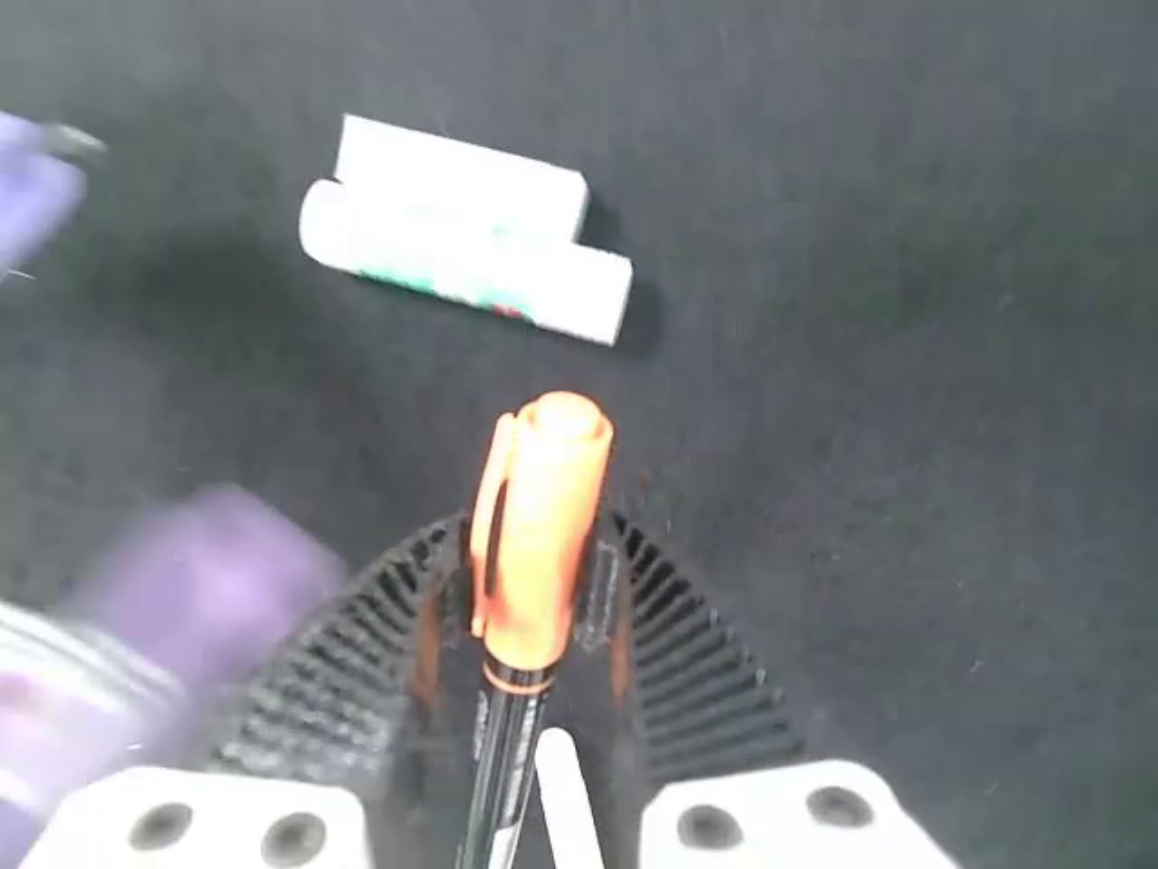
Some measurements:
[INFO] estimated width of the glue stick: 21 millimetres
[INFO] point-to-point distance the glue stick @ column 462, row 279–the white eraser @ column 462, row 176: 28 millimetres
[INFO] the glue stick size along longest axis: 90 millimetres
